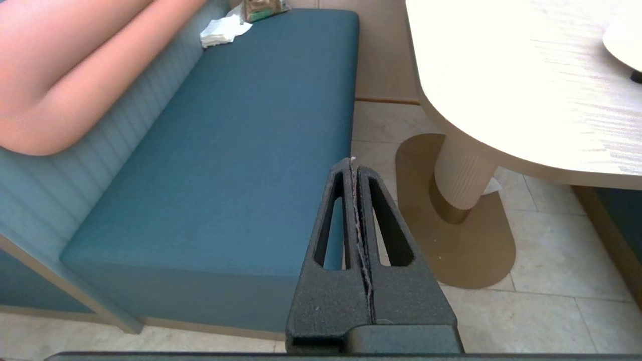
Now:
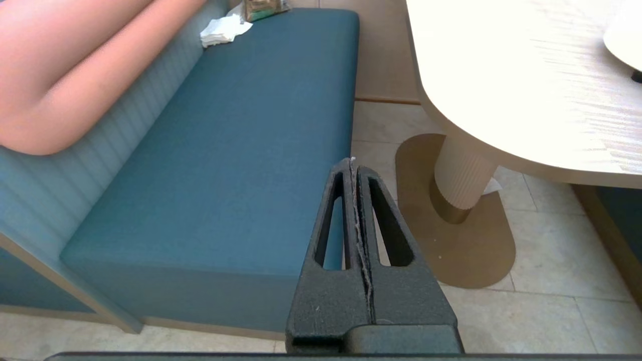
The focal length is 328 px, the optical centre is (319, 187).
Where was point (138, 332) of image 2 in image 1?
[138, 332]
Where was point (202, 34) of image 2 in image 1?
[202, 34]
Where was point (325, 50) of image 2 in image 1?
[324, 51]
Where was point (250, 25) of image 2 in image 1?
[249, 25]
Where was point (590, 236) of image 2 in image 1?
[590, 236]
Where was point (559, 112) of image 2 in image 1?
[558, 112]
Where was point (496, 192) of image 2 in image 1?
[496, 192]
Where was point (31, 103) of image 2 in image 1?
[30, 104]
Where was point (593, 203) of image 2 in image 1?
[593, 203]
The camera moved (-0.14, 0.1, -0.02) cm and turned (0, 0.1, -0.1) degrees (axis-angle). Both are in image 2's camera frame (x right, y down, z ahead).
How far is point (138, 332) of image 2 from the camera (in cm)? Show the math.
Match in image 1: (138, 332)
Lens distortion: small
With the camera's turn undone = (138, 332) rotated by (0, -0.1, 0.1) degrees = (137, 332)
Shift in x = 137 - 138 = -1 px, too small to triangulate
Depth by eye ≈ 83.4 cm
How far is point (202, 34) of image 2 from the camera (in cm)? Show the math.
Match in image 1: (202, 34)
Lens distortion: small
With the camera's turn undone = (202, 34) rotated by (0, -0.1, 0.1) degrees = (202, 34)
Shift in x = 202 - 202 = 0 px, too small to triangulate
Depth by eye ≈ 102.3 cm
